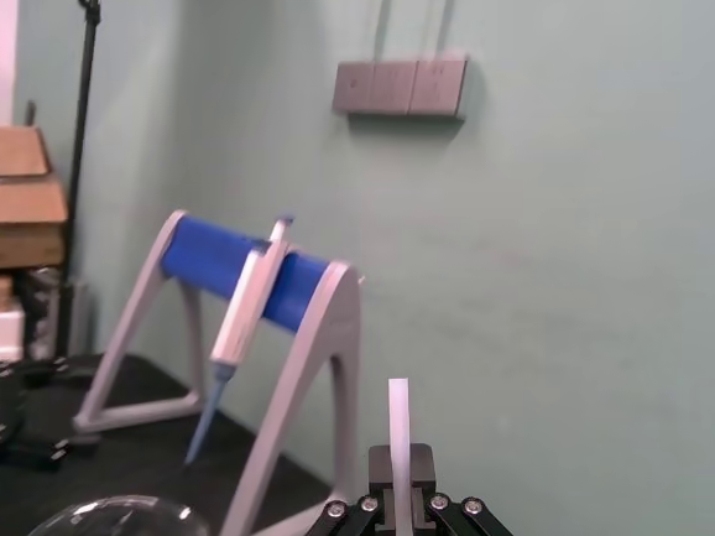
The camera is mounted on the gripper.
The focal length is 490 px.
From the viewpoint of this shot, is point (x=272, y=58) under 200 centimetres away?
yep
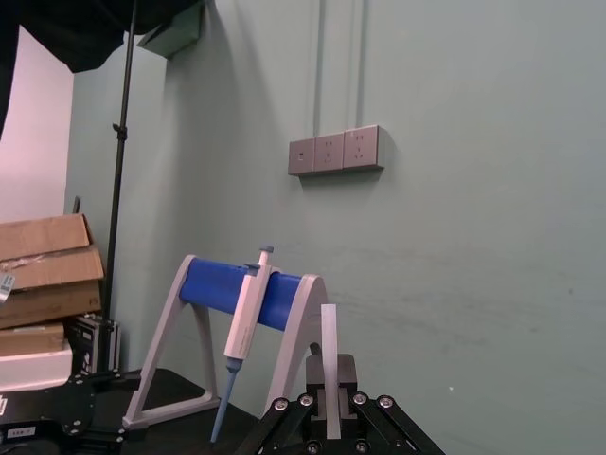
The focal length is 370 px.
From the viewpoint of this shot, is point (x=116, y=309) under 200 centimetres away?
yep
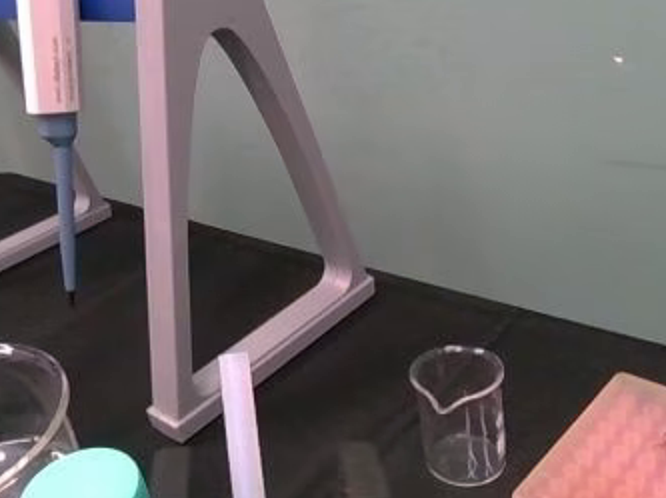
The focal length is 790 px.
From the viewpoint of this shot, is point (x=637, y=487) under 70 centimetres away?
yep
